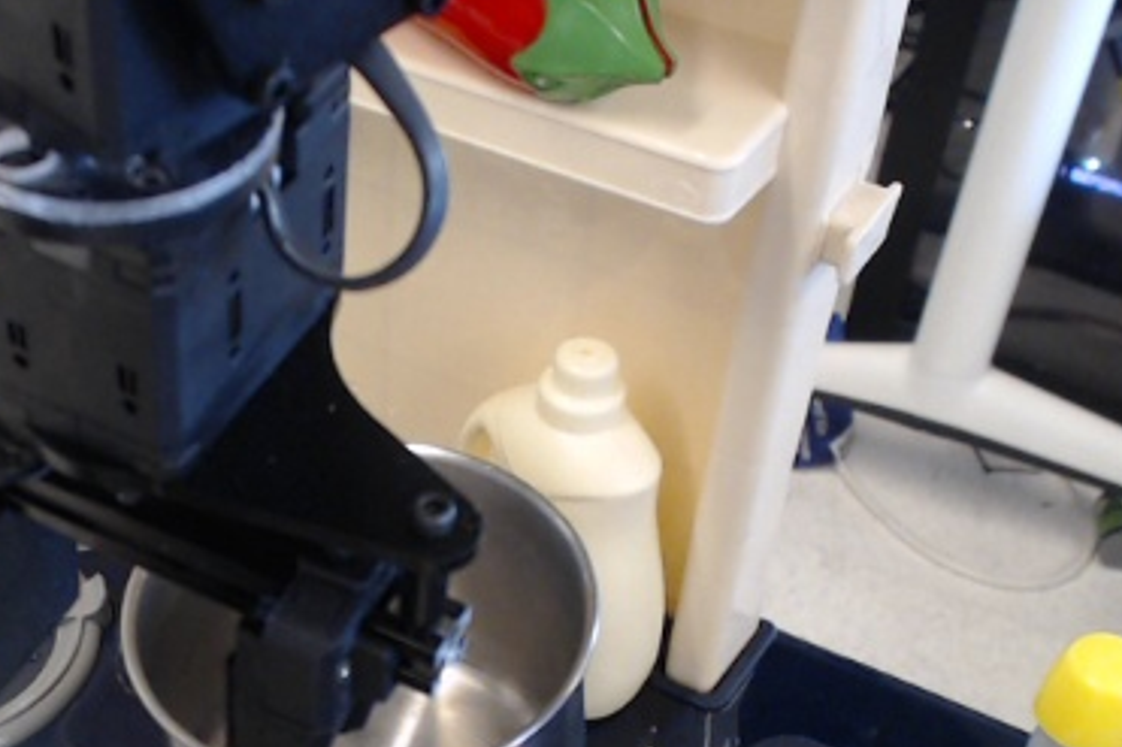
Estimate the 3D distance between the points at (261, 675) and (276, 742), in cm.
1.4
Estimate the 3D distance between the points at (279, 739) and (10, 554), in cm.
5.9
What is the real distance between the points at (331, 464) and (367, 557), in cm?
1.3
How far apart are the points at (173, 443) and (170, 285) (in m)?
0.03
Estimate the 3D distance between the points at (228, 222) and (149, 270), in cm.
1.4
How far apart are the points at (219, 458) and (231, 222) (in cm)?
3.2
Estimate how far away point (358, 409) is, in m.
0.24
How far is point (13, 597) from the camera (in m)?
0.29
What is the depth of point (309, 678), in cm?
23.9
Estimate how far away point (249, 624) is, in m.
0.24
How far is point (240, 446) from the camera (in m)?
0.24
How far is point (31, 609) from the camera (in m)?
0.30
